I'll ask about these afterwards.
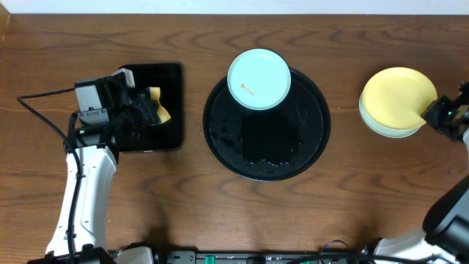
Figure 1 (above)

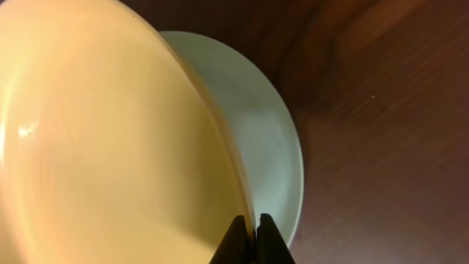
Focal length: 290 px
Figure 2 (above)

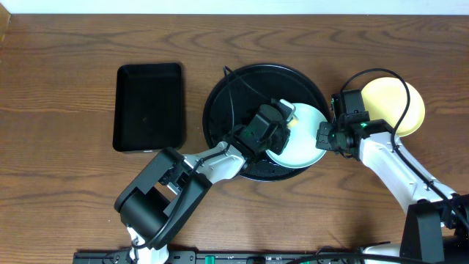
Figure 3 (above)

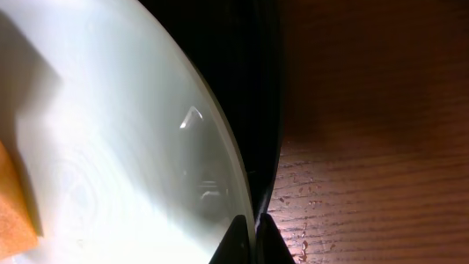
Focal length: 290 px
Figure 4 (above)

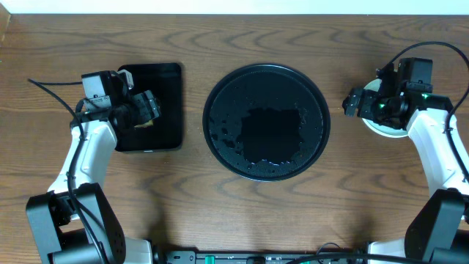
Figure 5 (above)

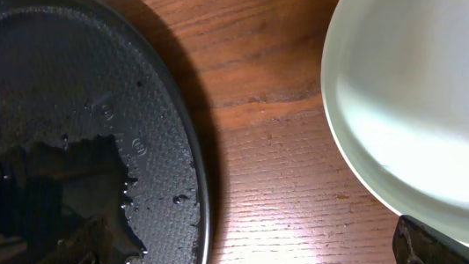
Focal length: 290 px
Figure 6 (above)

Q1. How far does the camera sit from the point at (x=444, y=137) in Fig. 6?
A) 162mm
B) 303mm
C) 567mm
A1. A)

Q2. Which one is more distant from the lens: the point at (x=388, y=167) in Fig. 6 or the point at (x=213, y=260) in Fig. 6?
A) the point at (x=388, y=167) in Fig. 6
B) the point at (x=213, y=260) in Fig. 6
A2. B)

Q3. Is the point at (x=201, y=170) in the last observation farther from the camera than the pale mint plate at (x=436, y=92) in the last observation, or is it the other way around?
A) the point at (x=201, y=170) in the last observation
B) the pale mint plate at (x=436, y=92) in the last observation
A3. A)

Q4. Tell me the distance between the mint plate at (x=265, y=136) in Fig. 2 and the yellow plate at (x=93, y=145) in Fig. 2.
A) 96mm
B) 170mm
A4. A)

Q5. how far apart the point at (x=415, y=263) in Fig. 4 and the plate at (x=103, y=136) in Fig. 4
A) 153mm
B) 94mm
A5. A)

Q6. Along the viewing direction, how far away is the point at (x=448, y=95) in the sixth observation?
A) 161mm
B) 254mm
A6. A)

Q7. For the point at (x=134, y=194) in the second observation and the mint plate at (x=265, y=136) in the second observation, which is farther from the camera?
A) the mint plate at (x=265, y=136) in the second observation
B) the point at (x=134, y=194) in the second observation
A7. A)

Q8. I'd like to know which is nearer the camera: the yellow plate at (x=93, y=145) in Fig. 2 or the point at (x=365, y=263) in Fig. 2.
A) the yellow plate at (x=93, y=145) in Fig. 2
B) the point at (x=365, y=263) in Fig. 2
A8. A)

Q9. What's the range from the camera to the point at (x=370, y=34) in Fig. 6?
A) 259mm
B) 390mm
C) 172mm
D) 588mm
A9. C)

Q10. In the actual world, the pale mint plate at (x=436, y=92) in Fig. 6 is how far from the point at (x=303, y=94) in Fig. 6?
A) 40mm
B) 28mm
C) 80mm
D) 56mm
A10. C)

